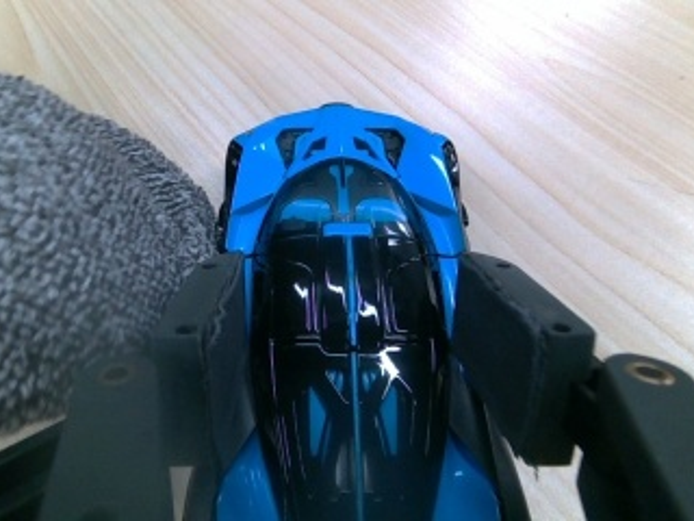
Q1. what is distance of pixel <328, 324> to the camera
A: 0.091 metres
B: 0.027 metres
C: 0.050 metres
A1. A

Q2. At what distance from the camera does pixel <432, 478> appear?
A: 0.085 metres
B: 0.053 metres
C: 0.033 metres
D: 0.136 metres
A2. A

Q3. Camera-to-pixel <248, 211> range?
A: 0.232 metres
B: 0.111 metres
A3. B

